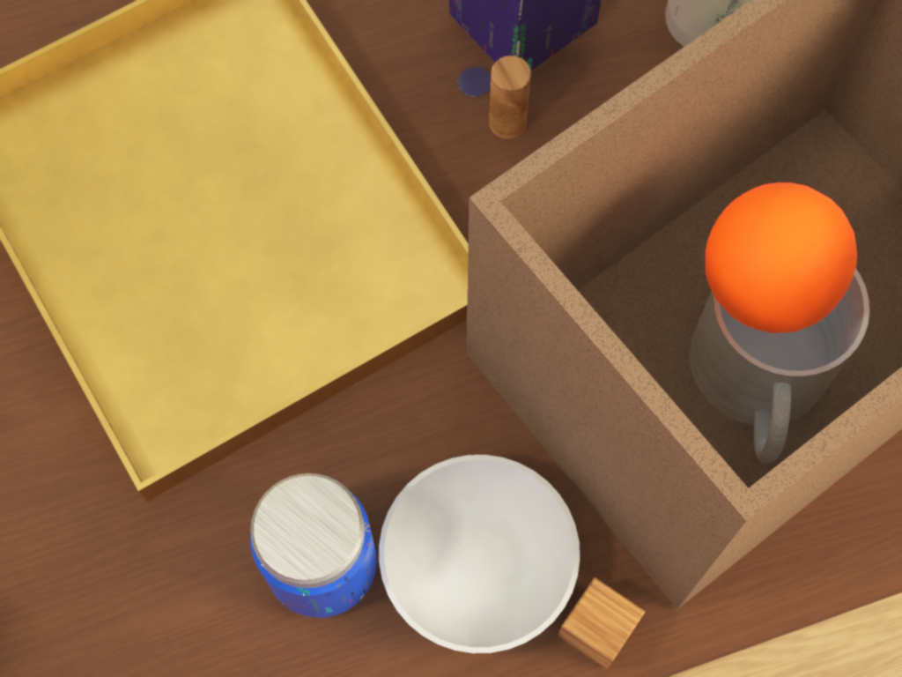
Which is closer: the cylinder at pixel <509, 96>, the jar at pixel <314, 545>?
=> the jar
Guess how far the bowl at pixel <479, 554> is from the lens.
=> 0.873 m
How far is the spot at <867, 285> away from the block at pixel <601, 623>?
=> 0.281 m
Tell me: the spot at <269, 93> or the block at pixel <601, 623>, which is nearer the camera?
=> the block at pixel <601, 623>
Which is nearest the camera out of the spot at <417, 638> and the spot at <548, 145>?
=> the spot at <548, 145>
Check: the spot at <693, 129> nearer than 0.43 m to camera? (Y/N)
=> N
Depth reading at the spot at <436, 332>?
=> 0.918 m
I'd like to know the distance between the jar at pixel <314, 545> and the bowl at pixel <479, 554>.
=> 0.128 m
